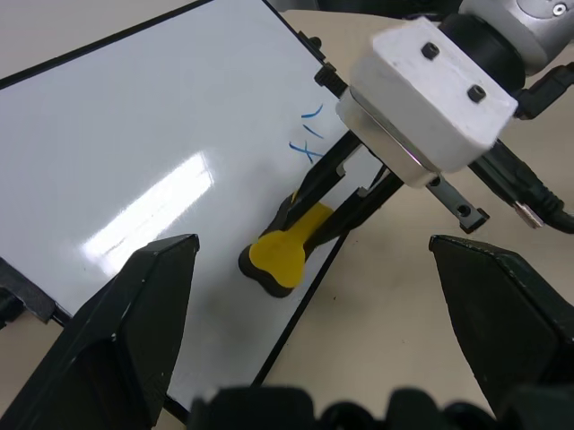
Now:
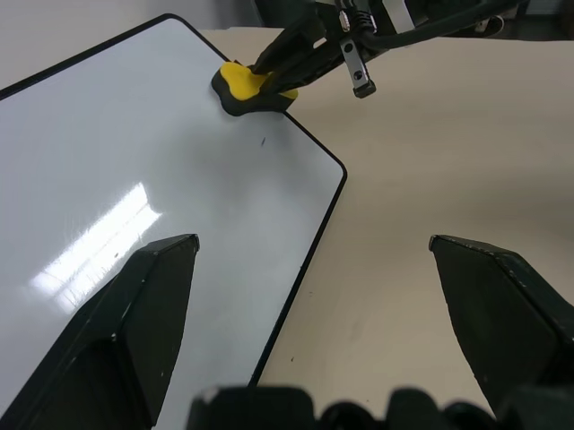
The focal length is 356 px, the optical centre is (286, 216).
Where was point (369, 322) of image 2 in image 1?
[428, 289]
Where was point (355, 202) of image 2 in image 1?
hidden
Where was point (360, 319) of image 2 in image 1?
[420, 285]
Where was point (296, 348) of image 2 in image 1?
[351, 304]
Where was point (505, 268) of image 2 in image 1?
on the gripper
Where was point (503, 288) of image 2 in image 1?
on the gripper
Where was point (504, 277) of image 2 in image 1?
on the gripper
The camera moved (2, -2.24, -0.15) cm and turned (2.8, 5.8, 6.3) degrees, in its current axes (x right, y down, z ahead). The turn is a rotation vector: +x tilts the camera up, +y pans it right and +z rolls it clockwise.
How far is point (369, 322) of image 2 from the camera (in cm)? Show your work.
Match in image 1: (428, 289)
Lens distortion: small
Without the rotation = (428, 289) rotated by (-2.8, -5.8, -6.3) degrees = (397, 291)
Shift in y = 291 - 322 = -31 px
Pixels from centre = 291 - 216 = 75 px
Depth = (focal length * move down - pixels from centre * move ahead) / shift = (356 * (-2.24) - 75 * (-0.15)) / (-31) = (-797.44 - (-11.25)) / (-31) = -786.19 / (-31) = 25.4 cm
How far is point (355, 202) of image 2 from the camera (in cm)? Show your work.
Match in image 1: hidden, so can't triangulate
Estimated depth ~ 33.8 cm
